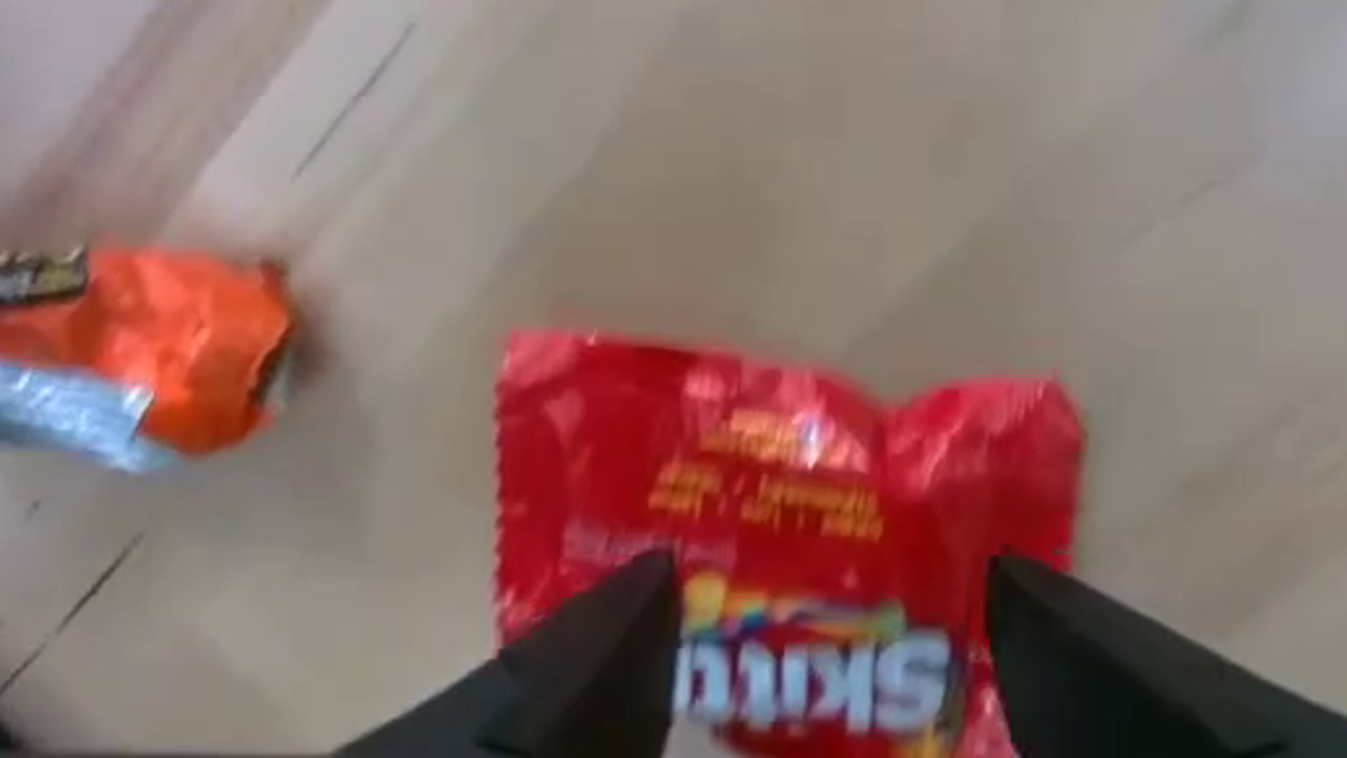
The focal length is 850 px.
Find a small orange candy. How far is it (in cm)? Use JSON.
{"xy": [123, 363], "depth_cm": 12.2}
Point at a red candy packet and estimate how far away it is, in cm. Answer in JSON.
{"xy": [788, 480], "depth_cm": 11.3}
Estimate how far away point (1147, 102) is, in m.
0.11
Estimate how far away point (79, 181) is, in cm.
13.1
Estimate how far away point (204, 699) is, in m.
0.15
